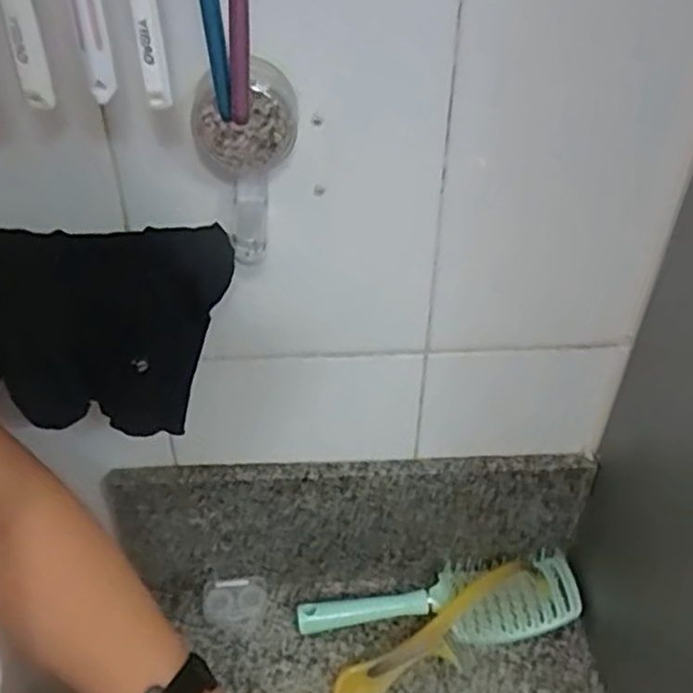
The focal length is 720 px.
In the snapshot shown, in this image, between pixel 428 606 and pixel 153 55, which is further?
pixel 428 606

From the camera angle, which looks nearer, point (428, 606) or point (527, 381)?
point (527, 381)

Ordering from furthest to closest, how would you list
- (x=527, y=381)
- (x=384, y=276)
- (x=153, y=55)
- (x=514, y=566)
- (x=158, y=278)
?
1. (x=514, y=566)
2. (x=527, y=381)
3. (x=384, y=276)
4. (x=158, y=278)
5. (x=153, y=55)

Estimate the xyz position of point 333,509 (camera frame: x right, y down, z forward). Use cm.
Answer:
(-1.0, 14.0, 61.0)

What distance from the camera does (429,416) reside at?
0.591 m

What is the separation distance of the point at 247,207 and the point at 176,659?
27.3 cm

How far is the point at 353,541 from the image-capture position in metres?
0.642

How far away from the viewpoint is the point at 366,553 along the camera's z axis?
65.3cm

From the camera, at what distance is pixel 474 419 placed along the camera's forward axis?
593 millimetres

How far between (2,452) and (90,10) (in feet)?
0.744

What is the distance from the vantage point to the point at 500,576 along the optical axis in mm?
631

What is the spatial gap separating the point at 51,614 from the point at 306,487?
0.756 ft

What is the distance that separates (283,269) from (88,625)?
0.835 feet

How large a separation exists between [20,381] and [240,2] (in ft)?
0.836

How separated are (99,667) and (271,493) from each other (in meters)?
0.206

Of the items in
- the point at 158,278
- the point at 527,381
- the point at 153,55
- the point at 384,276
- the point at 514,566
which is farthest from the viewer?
the point at 514,566

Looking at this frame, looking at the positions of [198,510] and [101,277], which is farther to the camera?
[198,510]

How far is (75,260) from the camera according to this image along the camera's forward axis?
16.41 inches

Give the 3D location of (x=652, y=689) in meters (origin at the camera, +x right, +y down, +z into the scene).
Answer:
(0.266, 0.298, 0.607)

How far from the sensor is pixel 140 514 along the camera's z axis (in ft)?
1.968

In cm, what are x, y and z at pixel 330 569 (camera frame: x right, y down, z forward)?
(-1.3, 20.6, 66.0)

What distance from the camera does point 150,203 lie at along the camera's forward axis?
0.449m

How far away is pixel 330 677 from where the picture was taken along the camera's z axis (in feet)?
1.985
